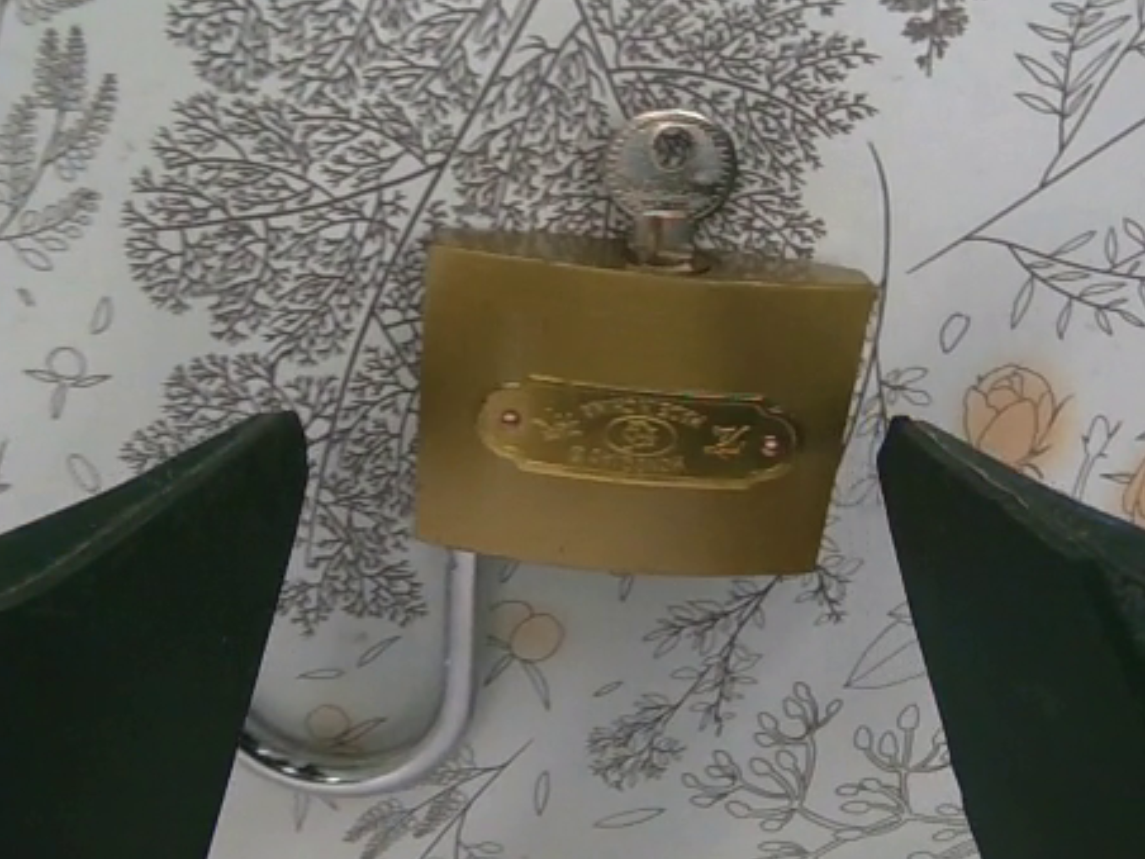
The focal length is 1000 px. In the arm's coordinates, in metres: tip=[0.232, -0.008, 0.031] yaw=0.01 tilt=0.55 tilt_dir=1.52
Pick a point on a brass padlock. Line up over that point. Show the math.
Brass padlock: at (637, 399)
Spot straight below the gripper: (594, 441)
Error right in the picture ≈ 0.007 m
Error up in the picture ≈ 0.007 m
Picture right, in the arm's axes = (cos(yaw), sin(yaw)) = (cos(0.01), sin(0.01)) = (1.000, 0.010)
Picture up, in the arm's axes = (-sin(yaw), cos(yaw)) = (-0.010, 1.000)
Move = error right · picture right + error up · picture up = 0.007 · (1.000, 0.010) + 0.007 · (-0.010, 1.000) = (0.007, 0.007) m
Target = tip + move = (0.232, -0.008) + (0.007, 0.007) = (0.239, -0.001) m
Distance to move = √(0.007² + 0.007²) = 0.010 m
Already lined up (within 0.02 m)? 0.010 < 0.02, so yes
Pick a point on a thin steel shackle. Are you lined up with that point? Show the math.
Thin steel shackle: at (287, 766)
Spot straight below the gripper: (594, 441)
Error right in the picture ≈ -0.058 m
Error up in the picture ≈ -0.075 m
Picture right, in the arm's axes = (cos(yaw), sin(yaw)) = (cos(0.01), sin(0.01)) = (1.000, 0.010)
Picture up, in the arm's axes = (-sin(yaw), cos(yaw)) = (-0.010, 1.000)
Move = error right · picture right + error up · picture up = -0.058 · (1.000, 0.010) + (-0.075) · (-0.010, 1.000) = (-0.057, -0.076) m
Target = tip + move = (0.232, -0.008) + (-0.057, -0.076) = (0.175, -0.084) m
Distance to move = √((-0.057)² + (-0.076)²) = 0.095 m
Lined up (within 0.02 m)? 0.095 ≥ 0.02, so no
